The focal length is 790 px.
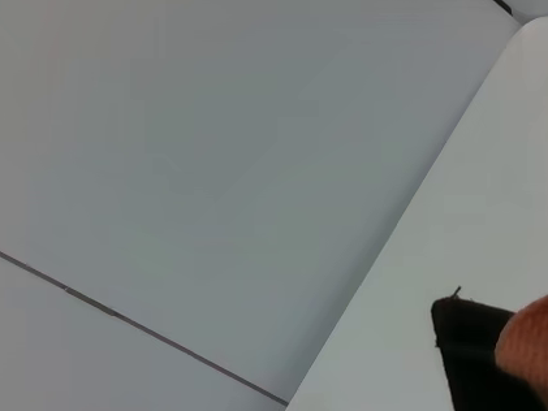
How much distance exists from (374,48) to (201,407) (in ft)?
1.115

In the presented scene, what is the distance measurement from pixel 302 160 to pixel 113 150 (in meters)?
0.157

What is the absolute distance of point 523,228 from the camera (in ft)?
1.757

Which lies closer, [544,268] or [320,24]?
[544,268]

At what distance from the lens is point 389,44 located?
671 millimetres

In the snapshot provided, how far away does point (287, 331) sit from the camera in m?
0.688

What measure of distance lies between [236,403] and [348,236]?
17.6 centimetres

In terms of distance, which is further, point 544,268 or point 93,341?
point 93,341

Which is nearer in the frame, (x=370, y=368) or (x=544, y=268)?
(x=544, y=268)

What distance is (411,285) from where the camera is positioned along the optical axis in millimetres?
613

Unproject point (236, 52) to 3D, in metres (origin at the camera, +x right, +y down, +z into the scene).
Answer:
(-0.030, -0.123, 0.633)

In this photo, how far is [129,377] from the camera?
65.3cm

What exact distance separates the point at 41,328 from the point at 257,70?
0.267m

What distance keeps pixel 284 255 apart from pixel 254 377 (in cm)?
11.1

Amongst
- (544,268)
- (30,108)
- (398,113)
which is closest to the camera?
(544,268)

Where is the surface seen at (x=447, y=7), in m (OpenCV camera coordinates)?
(0.149, -0.171, 0.680)

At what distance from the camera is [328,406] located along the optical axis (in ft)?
2.046

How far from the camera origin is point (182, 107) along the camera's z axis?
24.73 inches

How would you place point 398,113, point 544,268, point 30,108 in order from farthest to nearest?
point 398,113
point 30,108
point 544,268

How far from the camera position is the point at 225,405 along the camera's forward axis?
0.684 m

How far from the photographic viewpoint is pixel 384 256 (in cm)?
67.4

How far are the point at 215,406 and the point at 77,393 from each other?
0.383 feet

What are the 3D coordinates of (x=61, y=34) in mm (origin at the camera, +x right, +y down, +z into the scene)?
(-158, -127, 593)
